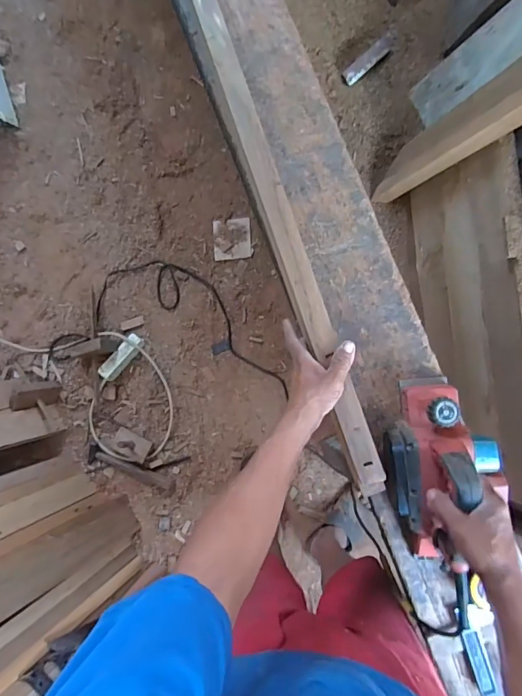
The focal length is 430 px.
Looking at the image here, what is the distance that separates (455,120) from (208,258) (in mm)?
773

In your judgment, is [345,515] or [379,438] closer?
[379,438]

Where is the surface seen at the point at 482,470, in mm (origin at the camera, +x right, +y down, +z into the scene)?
(312, 172, 601)

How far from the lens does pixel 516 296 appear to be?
2.690 ft

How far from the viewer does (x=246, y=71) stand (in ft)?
2.440

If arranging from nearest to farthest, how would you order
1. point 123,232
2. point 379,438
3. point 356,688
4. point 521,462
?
1. point 356,688
2. point 379,438
3. point 521,462
4. point 123,232

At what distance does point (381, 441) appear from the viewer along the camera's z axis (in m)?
0.691

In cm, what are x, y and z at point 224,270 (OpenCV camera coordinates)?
(-11.6, -25.0, 137.1)

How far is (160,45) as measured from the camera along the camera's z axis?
1438 mm

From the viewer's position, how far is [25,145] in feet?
4.763

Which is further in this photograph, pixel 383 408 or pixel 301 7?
pixel 301 7

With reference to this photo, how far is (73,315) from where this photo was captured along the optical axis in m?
1.380

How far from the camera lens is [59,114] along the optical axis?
4.842 feet

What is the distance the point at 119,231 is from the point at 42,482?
79.7 centimetres

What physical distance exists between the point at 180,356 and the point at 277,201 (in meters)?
0.830

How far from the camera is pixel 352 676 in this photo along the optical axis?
524 mm

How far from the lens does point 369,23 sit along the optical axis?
3.684 feet

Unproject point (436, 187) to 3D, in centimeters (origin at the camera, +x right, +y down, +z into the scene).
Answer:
(41.2, -37.8, 100.4)

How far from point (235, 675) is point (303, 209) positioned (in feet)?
2.219

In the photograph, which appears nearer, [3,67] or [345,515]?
[345,515]

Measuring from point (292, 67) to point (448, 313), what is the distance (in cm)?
62.5

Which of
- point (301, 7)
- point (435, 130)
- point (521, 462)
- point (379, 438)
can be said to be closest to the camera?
point (379, 438)

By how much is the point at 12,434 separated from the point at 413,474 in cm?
109.7
